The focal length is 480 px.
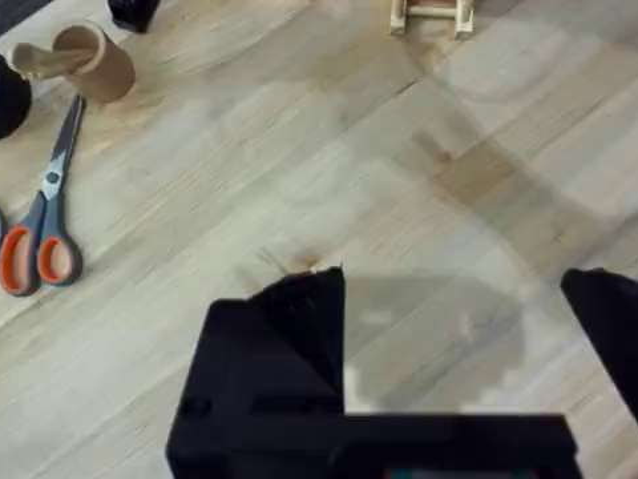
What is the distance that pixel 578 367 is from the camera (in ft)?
1.424

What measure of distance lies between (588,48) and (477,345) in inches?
12.69

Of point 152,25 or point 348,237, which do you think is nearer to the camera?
point 348,237

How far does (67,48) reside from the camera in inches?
19.01

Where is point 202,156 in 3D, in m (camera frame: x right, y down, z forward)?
(-0.118, -0.085, 0.503)

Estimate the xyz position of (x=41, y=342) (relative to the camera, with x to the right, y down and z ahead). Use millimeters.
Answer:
(-269, 101, 486)

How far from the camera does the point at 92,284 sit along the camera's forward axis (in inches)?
19.35

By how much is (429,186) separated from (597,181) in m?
0.163

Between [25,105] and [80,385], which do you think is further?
[25,105]

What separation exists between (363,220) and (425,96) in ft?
0.470

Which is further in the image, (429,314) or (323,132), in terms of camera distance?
(323,132)

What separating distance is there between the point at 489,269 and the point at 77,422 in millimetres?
418

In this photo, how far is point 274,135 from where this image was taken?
0.500 metres

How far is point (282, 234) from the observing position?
482 millimetres

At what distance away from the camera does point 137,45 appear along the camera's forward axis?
0.532 meters

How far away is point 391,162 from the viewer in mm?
483

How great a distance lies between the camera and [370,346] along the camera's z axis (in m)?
0.455
